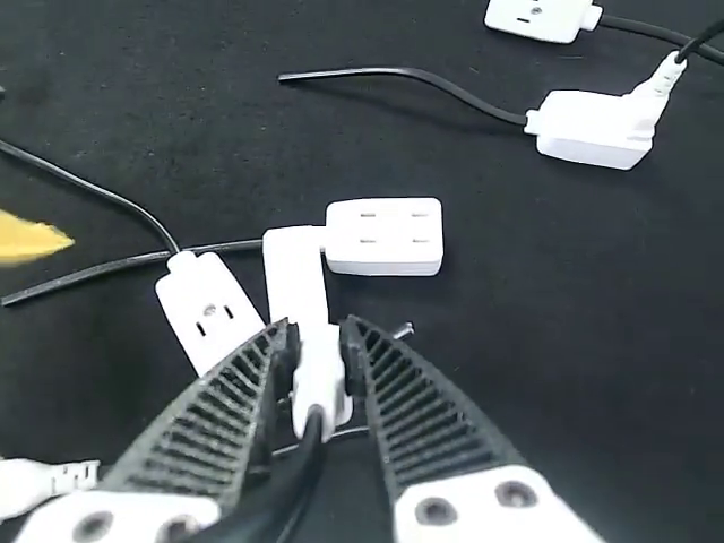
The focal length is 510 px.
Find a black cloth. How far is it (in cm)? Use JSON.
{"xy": [571, 310], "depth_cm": 22.6}
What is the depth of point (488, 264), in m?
0.231
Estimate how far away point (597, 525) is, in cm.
19.5
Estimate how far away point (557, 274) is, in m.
0.231
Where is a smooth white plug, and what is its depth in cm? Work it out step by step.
Location: (554, 22)
Opposite edges: (484, 22), (597, 22)
Span in pixels = 597 - 484 = 113 px
Physical span ~ 5.7 cm
Distance from the camera = focal length * physical span / span in pixels = 510 * 5.7 / 113 = 25.7 cm
